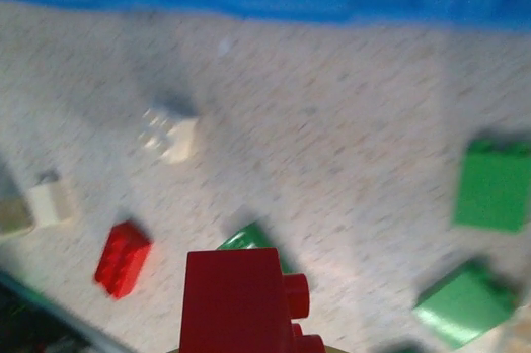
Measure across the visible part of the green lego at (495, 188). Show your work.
Physical size ≈ 3.8 cm
Endpoints: (488, 228), (503, 149)
Size in pixels = √((503 - 488)² + (228 - 149)²) = 80 px
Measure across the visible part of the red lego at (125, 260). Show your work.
Physical size ≈ 3.5 cm
Endpoints: (103, 252), (141, 267)
Size in pixels = √((141 - 103)² + (267 - 252)²) = 41 px
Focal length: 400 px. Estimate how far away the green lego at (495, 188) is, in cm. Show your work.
Depth = focal length × physical size / size in pixels = 400 × 3.8 / 80 = 19.0 cm
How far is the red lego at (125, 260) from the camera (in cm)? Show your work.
Depth = focal length × physical size / size in pixels = 400 × 3.5 / 41 = 34.1 cm
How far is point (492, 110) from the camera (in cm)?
19.4
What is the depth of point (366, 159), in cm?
23.0
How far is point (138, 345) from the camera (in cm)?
37.8
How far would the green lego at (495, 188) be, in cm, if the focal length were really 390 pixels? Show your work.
Depth = focal length × physical size / size in pixels = 390 × 3.8 / 80 = 18.5 cm
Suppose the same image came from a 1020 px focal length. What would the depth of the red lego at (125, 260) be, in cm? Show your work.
Depth = focal length × physical size / size in pixels = 1020 × 3.5 / 41 = 87.1 cm
